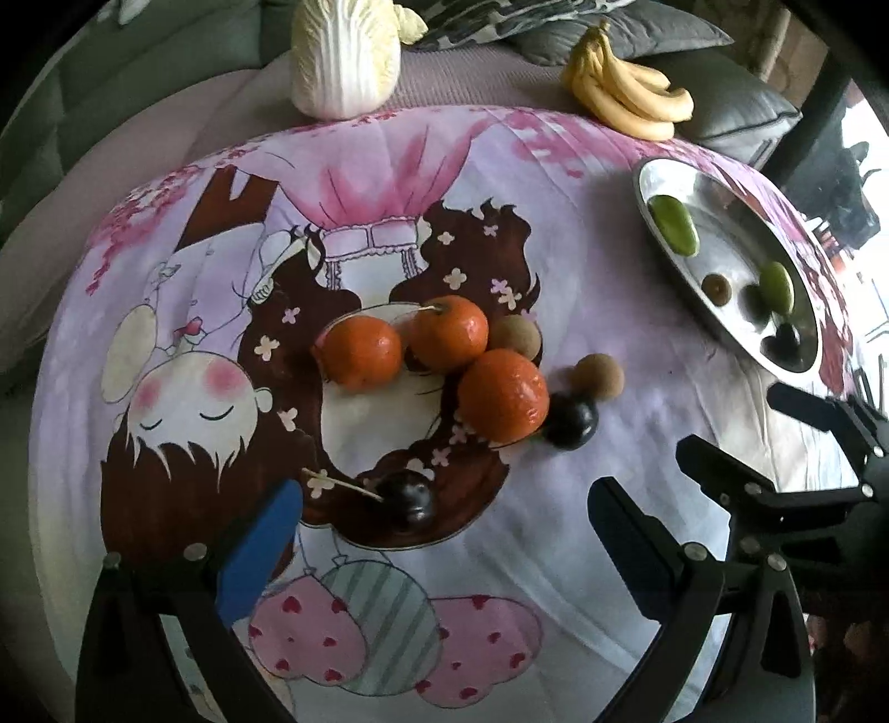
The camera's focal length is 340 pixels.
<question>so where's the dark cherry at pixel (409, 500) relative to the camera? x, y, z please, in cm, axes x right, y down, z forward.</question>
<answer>(-1.4, 5.0, 13.8)</answer>
